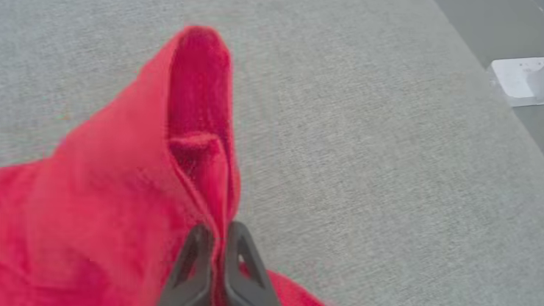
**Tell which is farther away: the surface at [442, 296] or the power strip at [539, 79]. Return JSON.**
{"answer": "power strip at [539, 79]"}

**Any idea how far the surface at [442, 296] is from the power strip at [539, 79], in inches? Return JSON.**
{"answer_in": 27.5}

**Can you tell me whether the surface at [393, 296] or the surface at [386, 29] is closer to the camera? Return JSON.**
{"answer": "surface at [393, 296]"}

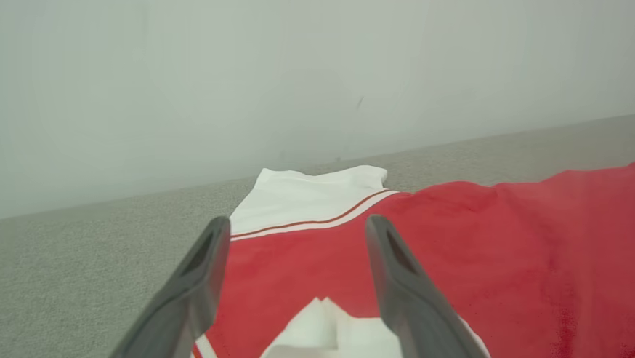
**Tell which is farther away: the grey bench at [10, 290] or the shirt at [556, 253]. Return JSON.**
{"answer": "shirt"}

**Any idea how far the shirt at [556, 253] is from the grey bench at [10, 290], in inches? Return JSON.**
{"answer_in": 15.4}

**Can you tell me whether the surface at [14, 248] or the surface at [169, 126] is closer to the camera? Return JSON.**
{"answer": "surface at [14, 248]"}

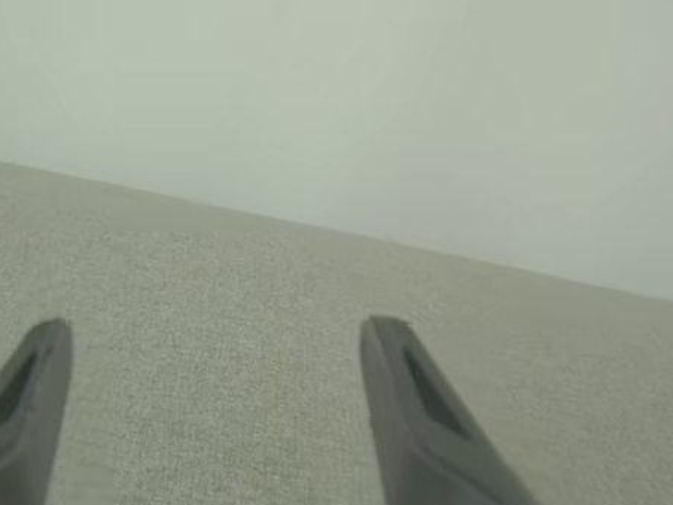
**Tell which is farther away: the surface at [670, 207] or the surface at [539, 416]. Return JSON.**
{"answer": "surface at [670, 207]"}

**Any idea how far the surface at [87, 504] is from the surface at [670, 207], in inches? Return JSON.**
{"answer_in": 24.9}

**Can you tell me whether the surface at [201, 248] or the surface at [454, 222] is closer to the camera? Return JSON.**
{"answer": "surface at [201, 248]"}

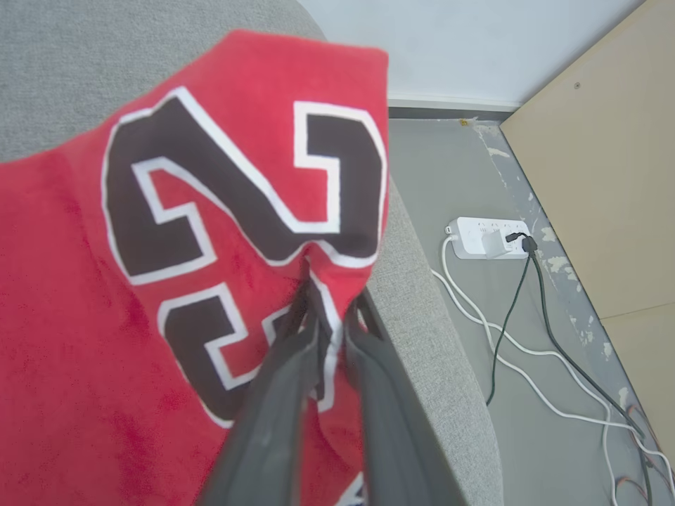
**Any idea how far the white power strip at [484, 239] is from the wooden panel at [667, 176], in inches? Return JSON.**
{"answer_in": 14.6}

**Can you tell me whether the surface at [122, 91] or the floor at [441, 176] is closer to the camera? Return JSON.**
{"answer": "surface at [122, 91]"}

